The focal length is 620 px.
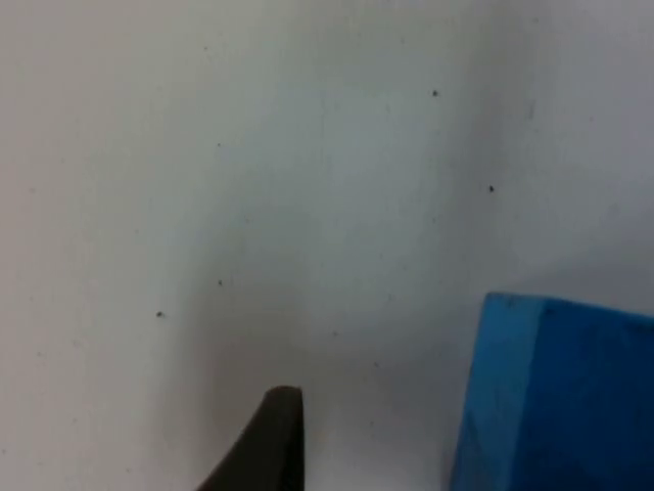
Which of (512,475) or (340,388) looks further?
(340,388)

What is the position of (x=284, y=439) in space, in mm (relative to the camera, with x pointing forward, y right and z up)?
(92, -6, -26)

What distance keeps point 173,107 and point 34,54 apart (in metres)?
0.035

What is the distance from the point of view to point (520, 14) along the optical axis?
13.6 cm

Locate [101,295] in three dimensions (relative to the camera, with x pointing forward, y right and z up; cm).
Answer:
(14.0, -5.0, -0.7)

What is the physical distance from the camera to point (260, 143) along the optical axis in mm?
139

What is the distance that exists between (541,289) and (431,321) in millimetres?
24

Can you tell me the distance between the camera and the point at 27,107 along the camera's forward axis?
0.472 feet

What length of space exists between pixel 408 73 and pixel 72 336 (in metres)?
0.095

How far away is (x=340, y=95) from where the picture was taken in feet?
0.454

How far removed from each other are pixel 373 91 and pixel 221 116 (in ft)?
0.113

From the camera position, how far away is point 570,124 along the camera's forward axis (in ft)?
0.440

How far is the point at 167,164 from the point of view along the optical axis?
0.141 metres

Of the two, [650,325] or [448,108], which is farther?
[448,108]

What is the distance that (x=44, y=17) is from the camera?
145 millimetres

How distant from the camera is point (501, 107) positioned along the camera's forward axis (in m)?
0.135

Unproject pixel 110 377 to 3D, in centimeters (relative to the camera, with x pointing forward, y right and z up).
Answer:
(13.9, -4.8, -2.5)

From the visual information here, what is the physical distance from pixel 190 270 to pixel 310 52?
0.055m

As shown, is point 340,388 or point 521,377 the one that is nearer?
point 521,377

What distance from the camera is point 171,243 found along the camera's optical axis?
0.458 ft

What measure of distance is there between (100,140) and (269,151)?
0.127 ft
